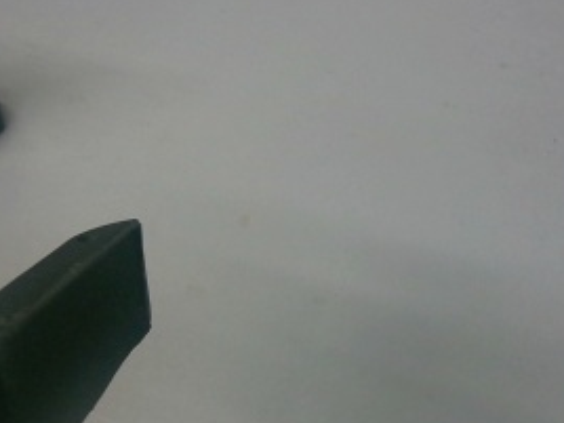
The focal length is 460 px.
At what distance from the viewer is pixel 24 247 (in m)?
0.242

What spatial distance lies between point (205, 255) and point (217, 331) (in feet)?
0.128

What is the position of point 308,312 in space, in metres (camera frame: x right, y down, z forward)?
(0.012, 0.044, 0.201)

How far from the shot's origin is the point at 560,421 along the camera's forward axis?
162 mm

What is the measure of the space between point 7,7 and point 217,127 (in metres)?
0.234

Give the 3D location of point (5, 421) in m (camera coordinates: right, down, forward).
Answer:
(-0.035, 0.027, 0.062)

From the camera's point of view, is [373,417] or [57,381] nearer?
[57,381]

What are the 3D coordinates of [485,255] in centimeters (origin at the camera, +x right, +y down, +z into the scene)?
(9.4, 2.0, 20.3)

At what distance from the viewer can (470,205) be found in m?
0.219

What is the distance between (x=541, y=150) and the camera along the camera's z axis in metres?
0.232

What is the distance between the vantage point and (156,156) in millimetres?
265

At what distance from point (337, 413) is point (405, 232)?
88 millimetres

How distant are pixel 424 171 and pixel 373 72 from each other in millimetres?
82

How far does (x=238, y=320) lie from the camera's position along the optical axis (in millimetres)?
204

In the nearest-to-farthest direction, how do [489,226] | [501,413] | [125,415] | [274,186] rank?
[501,413] → [125,415] → [489,226] → [274,186]

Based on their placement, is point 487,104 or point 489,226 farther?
point 487,104

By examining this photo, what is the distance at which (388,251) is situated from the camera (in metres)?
0.212

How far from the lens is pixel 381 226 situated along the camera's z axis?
0.220m

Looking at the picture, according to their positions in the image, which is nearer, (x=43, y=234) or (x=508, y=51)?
(x=43, y=234)

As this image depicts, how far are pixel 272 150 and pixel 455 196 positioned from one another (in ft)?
0.334

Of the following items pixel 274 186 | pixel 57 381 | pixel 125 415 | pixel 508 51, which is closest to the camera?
pixel 57 381

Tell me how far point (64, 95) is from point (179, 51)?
79mm

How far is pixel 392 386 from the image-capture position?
0.179 m
